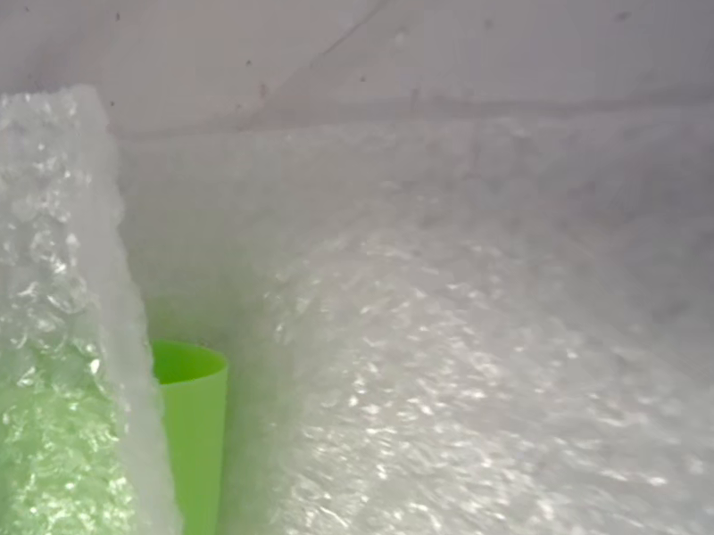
Question: Depth estimate for pixel (522, 404), please. Report lengths in cm.
Answer: ~17.1 centimetres

Question: What is the depth value of pixel (554, 496)? Report lengths in cm.
Answer: ~16.8 centimetres

Question: Taking depth into account, what's the distance between pixel (580, 114) and pixel (554, 496)? Report lengths in cm.
Answer: ~8.7 centimetres

Question: Range to pixel (481, 411)? Report lengths in cm.
Answer: ~17.4 centimetres

Question: Next, the distance between pixel (394, 285) and pixel (522, 404). Report lengths in cm.
Answer: ~4.4 centimetres

Question: In this picture, how far from the camera is pixel (478, 14)? Report lengths in cm.
Answer: ~17.6 centimetres

Question: Tell me how far into the scene pixel (580, 114) sits, measured from the camera. Report lengths in cm.
Answer: ~16.9 centimetres

Question: Let me know the depth of pixel (394, 285). Report lengths in cm.
Answer: ~18.1 centimetres

